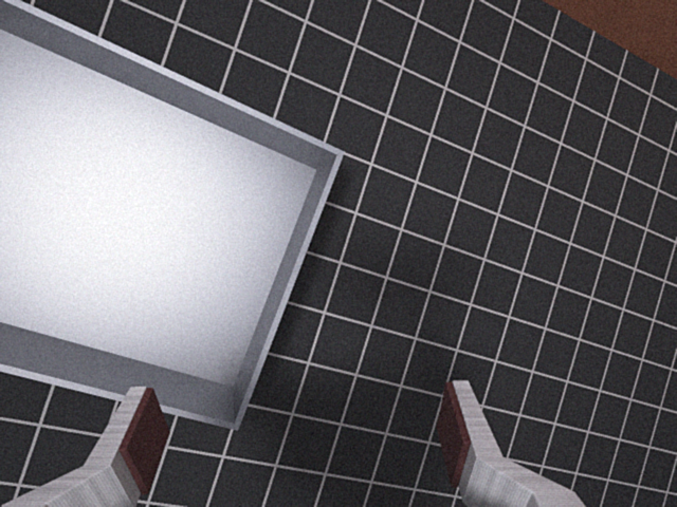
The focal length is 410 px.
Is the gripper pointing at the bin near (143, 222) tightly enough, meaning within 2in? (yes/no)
no
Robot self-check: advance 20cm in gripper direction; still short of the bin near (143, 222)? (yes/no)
no
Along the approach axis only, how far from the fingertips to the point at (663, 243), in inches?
Something like 8.8in.
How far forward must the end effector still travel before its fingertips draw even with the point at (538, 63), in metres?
0.267m.
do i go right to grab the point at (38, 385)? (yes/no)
no
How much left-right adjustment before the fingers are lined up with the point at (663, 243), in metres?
Close to 0.302m to the right.
